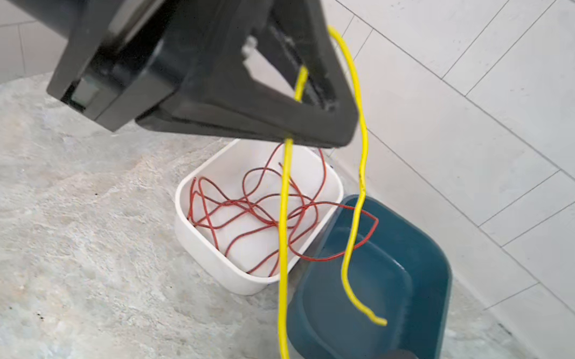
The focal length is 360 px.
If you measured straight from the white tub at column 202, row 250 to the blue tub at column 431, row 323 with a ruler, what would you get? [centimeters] 29.0 centimeters
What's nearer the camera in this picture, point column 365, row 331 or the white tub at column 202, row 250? the white tub at column 202, row 250
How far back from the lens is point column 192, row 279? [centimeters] 43.1 centimeters
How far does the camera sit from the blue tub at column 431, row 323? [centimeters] 48.9 centimeters
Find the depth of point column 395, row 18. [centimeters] 59.4 centimeters
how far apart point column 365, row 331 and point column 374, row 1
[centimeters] 44.4 centimeters
